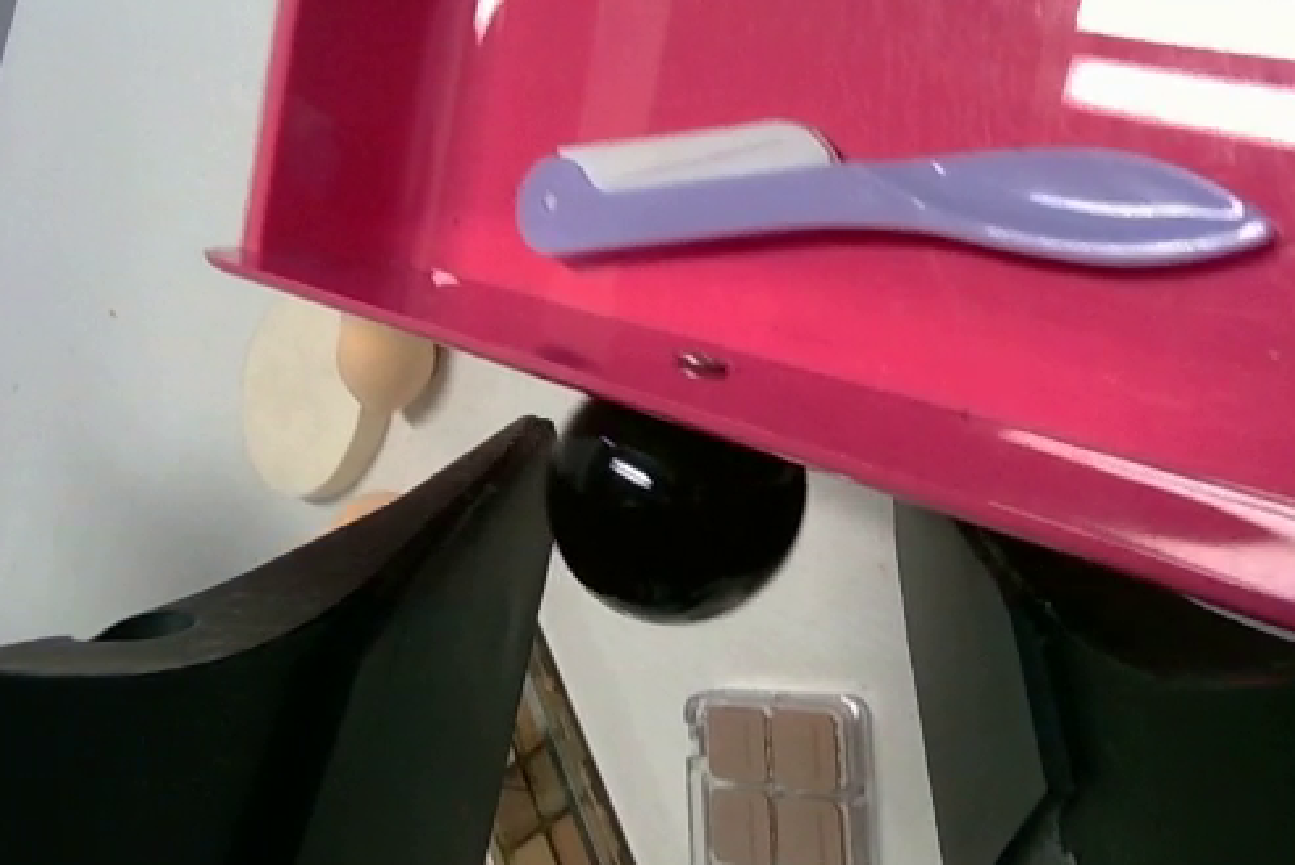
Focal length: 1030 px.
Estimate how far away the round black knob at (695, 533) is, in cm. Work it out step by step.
Physical size ~ 3.1 cm
Opposite edges: (551, 486), (780, 562)
Size in the image = sqrt((780 - 551)**2 + (562 - 486)**2) = 241 px
Distance from the camera = focal length * physical size / size in the image = 1030 * 3.1 / 241 = 13.2 cm
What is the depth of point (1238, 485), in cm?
11.1
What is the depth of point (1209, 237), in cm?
10.9
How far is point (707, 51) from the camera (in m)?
0.149
